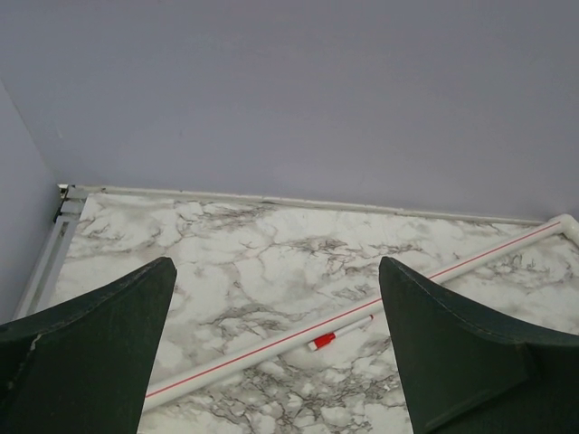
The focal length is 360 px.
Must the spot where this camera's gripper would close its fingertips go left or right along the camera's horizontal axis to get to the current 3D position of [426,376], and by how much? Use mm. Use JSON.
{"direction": "right", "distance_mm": 44}

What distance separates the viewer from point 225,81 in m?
0.455

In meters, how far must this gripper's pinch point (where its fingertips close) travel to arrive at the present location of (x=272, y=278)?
0.411

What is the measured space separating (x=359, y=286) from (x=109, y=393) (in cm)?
50.4

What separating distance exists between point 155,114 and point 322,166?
0.269 metres

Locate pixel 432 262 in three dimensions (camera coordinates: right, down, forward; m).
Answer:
(0.249, 0.073, 0.628)

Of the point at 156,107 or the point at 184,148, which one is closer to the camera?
the point at 156,107

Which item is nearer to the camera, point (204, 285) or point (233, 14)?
point (233, 14)

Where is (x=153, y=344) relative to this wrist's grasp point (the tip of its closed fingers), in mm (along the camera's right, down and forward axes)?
(-44, 26, -21)

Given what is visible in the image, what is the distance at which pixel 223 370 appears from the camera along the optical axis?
453 mm

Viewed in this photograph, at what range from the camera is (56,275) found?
497 mm

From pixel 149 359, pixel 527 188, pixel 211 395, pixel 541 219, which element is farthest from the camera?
pixel 541 219

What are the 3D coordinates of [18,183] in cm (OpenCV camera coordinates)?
(-38.2, -5.2, 48.8)

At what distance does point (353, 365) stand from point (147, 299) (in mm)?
434

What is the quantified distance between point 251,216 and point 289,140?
151mm

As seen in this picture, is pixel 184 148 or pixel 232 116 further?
pixel 184 148

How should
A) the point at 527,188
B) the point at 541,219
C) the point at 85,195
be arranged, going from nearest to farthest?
the point at 85,195
the point at 527,188
the point at 541,219

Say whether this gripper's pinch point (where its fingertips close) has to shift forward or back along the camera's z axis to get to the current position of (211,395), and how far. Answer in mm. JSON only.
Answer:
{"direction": "forward", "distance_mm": 292}

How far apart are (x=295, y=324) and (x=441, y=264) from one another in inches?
11.59

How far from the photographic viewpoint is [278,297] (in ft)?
1.756

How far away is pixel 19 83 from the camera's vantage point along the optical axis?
17.50 inches

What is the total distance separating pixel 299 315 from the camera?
1.725 feet

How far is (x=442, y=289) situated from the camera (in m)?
0.105

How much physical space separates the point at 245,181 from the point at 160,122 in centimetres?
17.1

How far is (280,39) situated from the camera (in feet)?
1.348

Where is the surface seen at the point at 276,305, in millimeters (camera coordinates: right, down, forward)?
(-24, 124, 528)

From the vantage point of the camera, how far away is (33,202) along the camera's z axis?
0.524 meters
